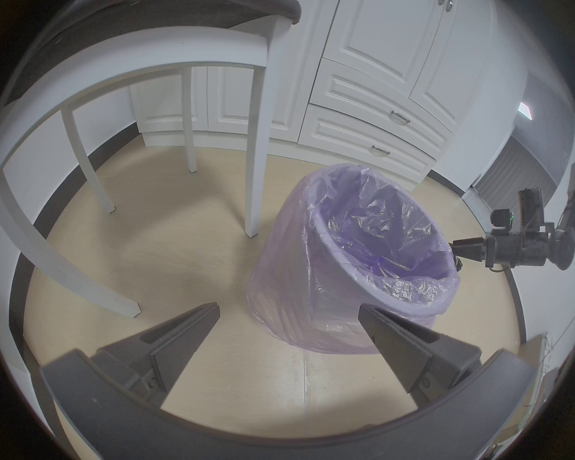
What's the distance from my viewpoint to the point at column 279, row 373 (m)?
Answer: Approximately 0.226 m.
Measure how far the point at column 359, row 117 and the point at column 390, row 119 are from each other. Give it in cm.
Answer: Approximately 14.9 cm.
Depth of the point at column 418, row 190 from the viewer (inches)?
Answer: Approximately 35.7 in.
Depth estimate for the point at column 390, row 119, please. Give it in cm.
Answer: Approximately 49.8 cm.
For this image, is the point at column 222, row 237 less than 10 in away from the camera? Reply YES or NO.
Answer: NO.
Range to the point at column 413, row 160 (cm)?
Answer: Approximately 64.4 cm.
